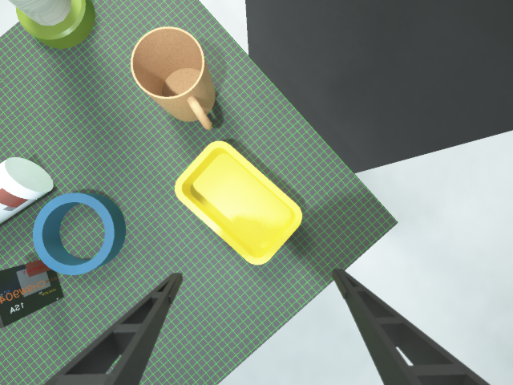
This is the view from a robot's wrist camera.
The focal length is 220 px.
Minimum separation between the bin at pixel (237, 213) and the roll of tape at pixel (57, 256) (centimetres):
8.8
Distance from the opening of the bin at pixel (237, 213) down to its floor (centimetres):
3.3
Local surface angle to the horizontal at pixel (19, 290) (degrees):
90
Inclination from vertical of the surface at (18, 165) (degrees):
0
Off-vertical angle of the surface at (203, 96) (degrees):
2
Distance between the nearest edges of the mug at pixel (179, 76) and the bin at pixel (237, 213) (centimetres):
1.8
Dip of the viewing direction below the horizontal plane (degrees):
88
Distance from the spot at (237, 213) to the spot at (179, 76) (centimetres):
19.4
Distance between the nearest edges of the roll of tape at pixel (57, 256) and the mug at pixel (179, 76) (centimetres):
13.7
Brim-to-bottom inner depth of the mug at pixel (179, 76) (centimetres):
6.5
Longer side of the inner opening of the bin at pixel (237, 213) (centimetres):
12.3
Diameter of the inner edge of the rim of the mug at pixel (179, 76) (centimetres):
7.1
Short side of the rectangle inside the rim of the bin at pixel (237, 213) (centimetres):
7.0
